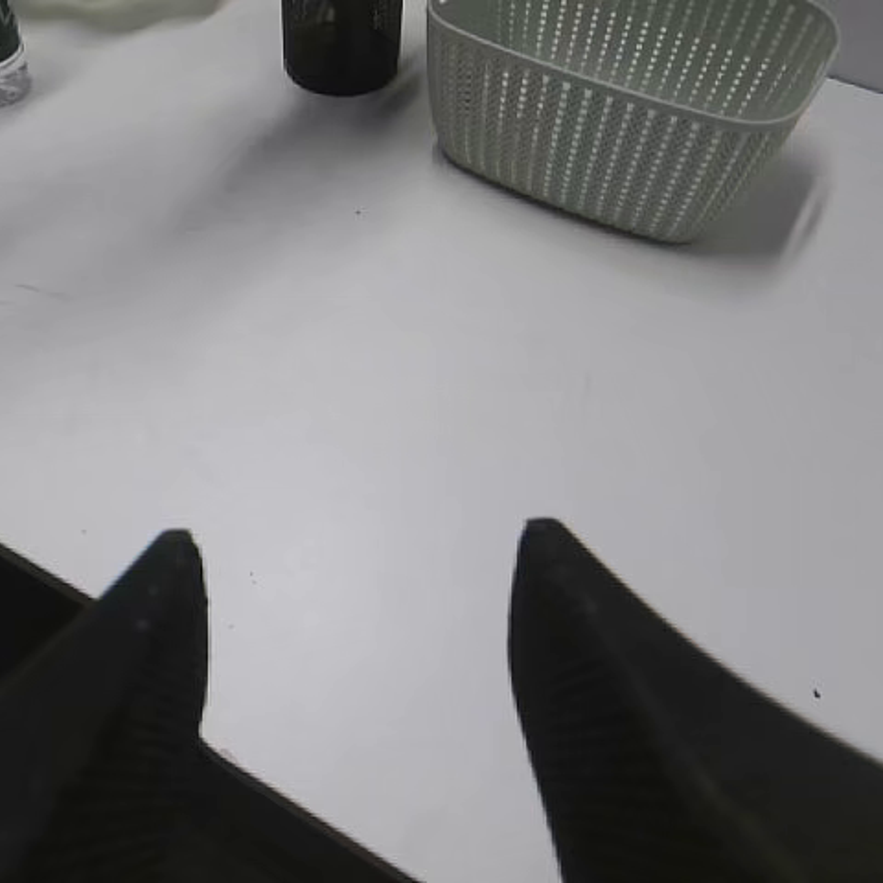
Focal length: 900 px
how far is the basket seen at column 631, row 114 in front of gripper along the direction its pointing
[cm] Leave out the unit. 36
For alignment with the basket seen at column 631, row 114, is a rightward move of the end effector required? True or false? true
